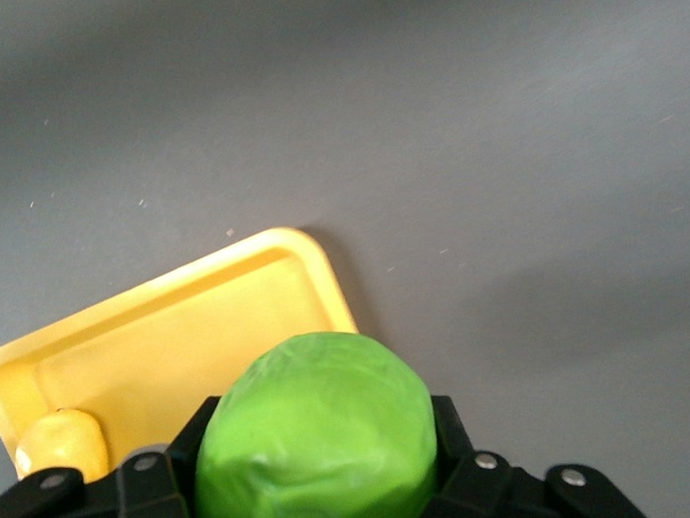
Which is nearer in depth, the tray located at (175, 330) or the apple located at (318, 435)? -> The apple.
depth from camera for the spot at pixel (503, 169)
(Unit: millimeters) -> 321mm.
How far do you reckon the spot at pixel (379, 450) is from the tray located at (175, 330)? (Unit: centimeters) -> 31.0cm.
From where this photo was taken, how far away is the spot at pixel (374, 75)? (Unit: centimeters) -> 32.7cm.
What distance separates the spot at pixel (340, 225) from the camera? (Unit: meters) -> 0.344m.
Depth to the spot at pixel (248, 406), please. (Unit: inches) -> 4.4in.
